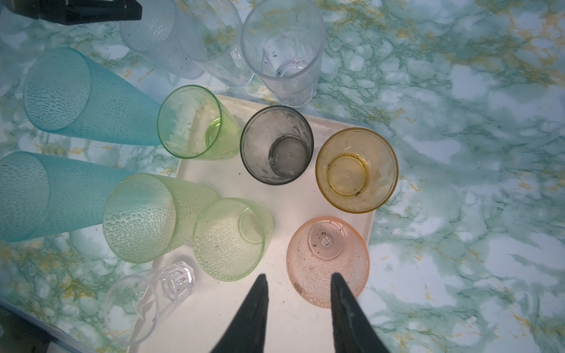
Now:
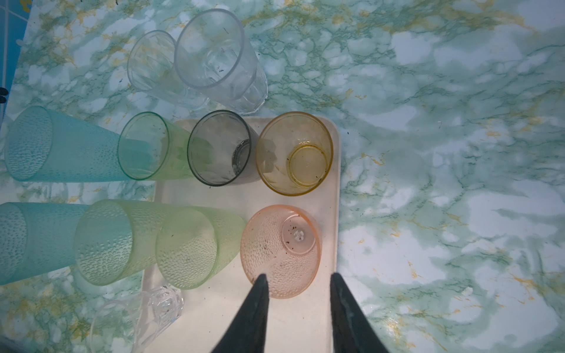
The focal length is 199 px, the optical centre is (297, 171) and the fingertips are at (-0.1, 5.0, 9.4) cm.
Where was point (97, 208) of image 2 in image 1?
[135, 181]
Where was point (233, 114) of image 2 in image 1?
[296, 113]
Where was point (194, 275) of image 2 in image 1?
[225, 265]
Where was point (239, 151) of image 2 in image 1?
[277, 144]
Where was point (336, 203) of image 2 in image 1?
[370, 218]
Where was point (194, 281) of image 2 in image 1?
[228, 272]
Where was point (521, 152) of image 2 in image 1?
[544, 208]
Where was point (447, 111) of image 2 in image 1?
[489, 154]
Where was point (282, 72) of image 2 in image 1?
[334, 73]
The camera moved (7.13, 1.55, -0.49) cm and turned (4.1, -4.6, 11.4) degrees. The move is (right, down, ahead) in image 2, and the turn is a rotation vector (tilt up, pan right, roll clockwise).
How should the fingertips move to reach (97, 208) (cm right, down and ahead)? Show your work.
In image 1: (135, 181)
Lens distortion: small
Corrected for the turn = (135, 181) rotated by (-4.1, 4.6, -11.4) degrees = (164, 223)
Parallax in x = 164 - 97 = 67 px
Pixels from centre = 164 - 297 = -133 px
Depth = (focal length · move right - pixels from centre · move ahead) / parallax = (199 · 7.13 - (-133) · (-0.49)) / 67 = (1418.87 - 65.17) / 67 = 1353.7 / 67 = 20.2 cm
Right of the camera ≈ -20.5 cm
Down from the camera ≈ 3.6 cm
From the fingertips = (right, down, depth) - fingertips = (-20.5, 3.6, 20.2) - (-0.1, 5.0, 9.4) = (-20.4, -1.4, 10.8) cm
Between the fingers? no
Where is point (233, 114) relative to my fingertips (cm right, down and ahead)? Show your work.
In image 1: (296, 113)
Lens distortion: small
Corrected for the turn = (296, 113) rotated by (-4.1, 4.6, -11.4) degrees = (302, 128)
Parallax in x = 302 - 233 = 69 px
Pixels from centre = 302 - 297 = 5 px
Depth = (focal length · move right - pixels from centre · move ahead) / parallax = (199 · 7.13 - 5 · (-0.49)) / 69 = (1418.87 - (-2.45)) / 69 = 1421.32 / 69 = 20.6 cm
Right of the camera ≈ -6.7 cm
Down from the camera ≈ -5.6 cm
From the fingertips = (right, down, depth) - fingertips = (-6.7, -5.6, 20.6) - (-0.1, 5.0, 9.4) = (-6.6, -10.6, 11.2) cm
Between the fingers? no
